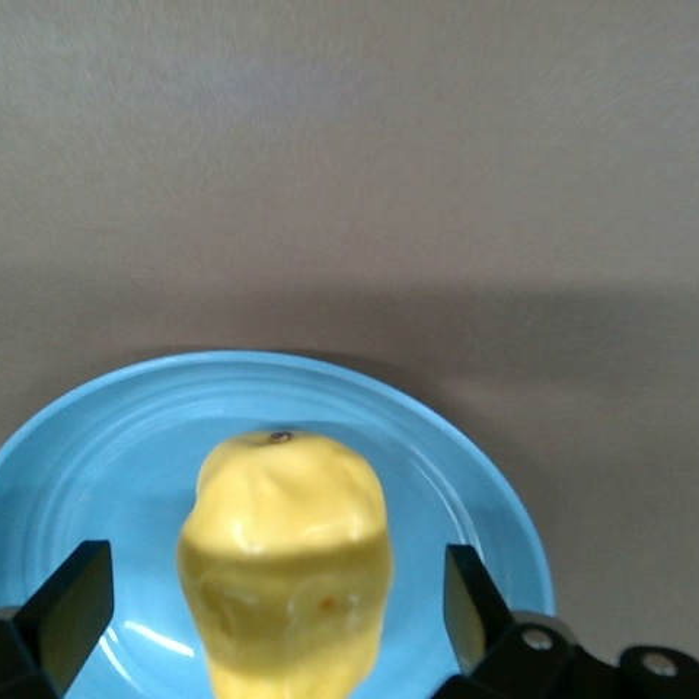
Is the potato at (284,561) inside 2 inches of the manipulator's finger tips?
Yes.

